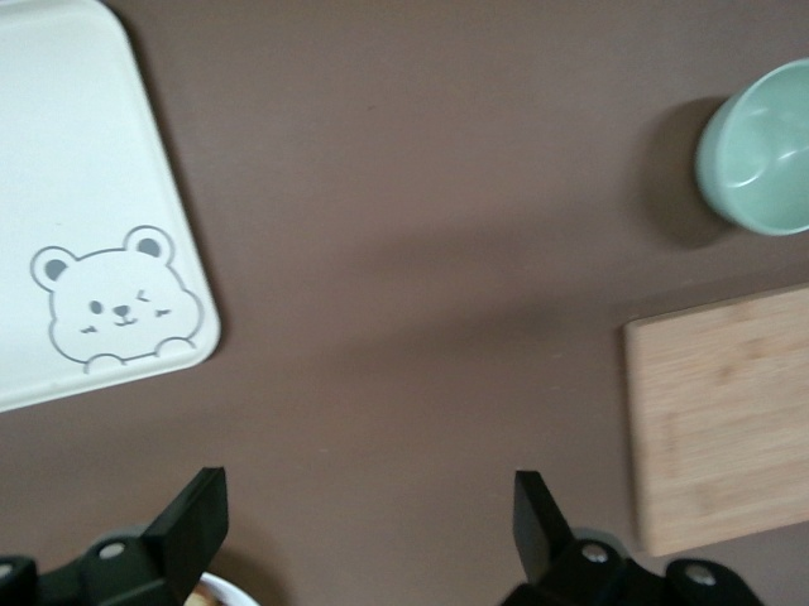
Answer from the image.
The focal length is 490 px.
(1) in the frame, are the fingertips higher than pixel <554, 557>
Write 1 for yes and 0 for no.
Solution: 1.
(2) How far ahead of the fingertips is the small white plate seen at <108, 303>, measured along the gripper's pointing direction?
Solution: That'd be 21.5 cm.
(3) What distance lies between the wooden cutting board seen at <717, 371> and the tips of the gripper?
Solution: Something like 38.7 cm.
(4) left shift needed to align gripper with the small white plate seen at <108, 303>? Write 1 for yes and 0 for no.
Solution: 1
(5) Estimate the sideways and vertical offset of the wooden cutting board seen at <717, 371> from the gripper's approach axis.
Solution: It's 28.6 cm right and 3.0 cm down in the gripper's frame.
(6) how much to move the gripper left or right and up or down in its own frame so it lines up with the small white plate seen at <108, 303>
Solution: Aligning the claw with the small white plate seen at <108, 303> in gripper coordinates takes 21.6 cm left and 3.7 cm up.
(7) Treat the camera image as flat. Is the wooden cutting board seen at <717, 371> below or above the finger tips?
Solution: In the camera image, the wooden cutting board seen at <717, 371> is above the finger tips.
